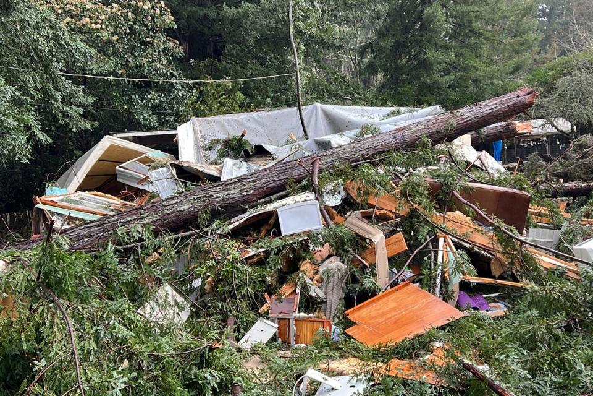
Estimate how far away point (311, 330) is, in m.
3.412
